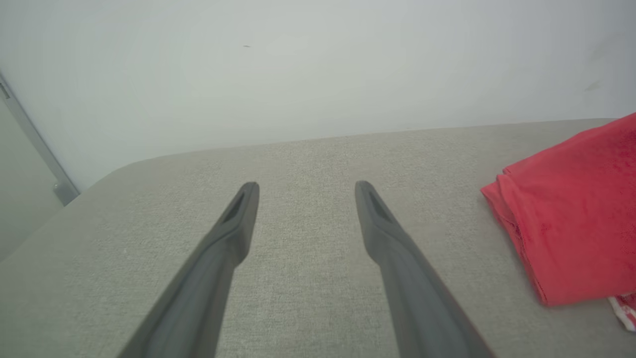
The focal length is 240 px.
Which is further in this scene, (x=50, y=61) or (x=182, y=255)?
(x=50, y=61)

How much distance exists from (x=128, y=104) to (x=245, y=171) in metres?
0.447

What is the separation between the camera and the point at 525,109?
0.611 metres

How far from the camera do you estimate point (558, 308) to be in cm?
17.1

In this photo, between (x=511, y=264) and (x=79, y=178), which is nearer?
(x=511, y=264)

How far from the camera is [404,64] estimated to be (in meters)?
0.552

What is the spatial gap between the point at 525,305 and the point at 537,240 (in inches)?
2.12

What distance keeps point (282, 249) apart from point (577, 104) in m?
0.850

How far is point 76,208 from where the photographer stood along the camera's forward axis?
1.151 feet

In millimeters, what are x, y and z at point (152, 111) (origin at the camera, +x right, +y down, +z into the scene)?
(-411, -149, 600)

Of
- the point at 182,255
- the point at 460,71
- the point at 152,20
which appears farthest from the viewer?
the point at 460,71

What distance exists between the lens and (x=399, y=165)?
1.117 feet

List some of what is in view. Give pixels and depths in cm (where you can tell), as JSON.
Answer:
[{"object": "metal frame post", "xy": [38, 144]}, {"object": "garment", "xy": [571, 214], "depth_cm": 19.7}]

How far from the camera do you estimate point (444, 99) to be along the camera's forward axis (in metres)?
0.597

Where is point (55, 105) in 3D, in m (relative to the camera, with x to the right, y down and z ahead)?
(-0.663, -0.168, 0.585)

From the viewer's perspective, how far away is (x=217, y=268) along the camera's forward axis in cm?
6.8

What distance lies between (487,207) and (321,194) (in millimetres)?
183

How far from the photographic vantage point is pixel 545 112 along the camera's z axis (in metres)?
0.616
